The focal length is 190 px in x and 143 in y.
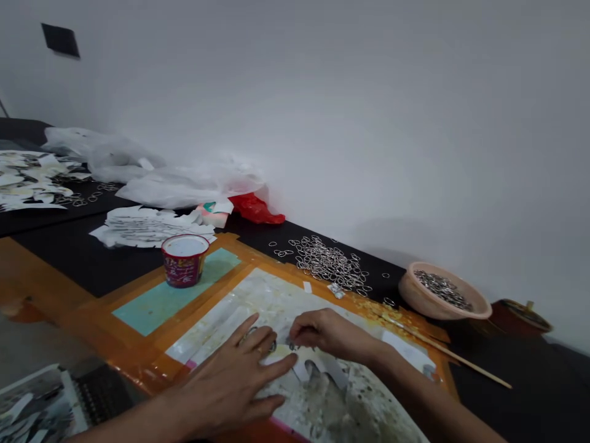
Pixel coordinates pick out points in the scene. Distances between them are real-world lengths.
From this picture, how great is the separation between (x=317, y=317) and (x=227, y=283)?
210 mm

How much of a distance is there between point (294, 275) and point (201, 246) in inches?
10.09

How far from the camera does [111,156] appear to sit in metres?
0.645

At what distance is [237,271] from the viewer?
17.46 inches

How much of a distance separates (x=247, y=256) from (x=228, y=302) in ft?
0.514

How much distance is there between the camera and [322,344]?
28.3cm

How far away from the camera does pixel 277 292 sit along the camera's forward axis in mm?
427

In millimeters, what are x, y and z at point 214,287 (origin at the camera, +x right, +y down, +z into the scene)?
(-167, 180, 391)

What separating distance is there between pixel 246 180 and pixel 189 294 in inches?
18.06

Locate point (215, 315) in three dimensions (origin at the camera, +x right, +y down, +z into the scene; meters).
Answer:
(-0.142, 0.222, 0.339)

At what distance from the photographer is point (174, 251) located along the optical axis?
0.993 ft

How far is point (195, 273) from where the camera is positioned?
350mm

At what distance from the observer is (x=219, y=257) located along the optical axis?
46.8cm

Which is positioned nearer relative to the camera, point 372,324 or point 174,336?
point 174,336

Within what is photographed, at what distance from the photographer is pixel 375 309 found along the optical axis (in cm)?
46.8

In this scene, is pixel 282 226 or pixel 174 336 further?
pixel 282 226

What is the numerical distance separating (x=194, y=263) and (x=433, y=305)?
528 mm

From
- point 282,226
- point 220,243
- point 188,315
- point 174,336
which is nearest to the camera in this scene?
point 174,336

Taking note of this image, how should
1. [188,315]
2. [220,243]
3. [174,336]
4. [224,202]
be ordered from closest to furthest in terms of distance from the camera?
[174,336] → [188,315] → [220,243] → [224,202]

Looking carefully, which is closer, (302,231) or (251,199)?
(251,199)

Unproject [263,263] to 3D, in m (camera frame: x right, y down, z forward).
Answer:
(-0.080, 0.143, 0.491)

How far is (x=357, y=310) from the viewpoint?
45.0 centimetres

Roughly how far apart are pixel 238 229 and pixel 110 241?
0.298m
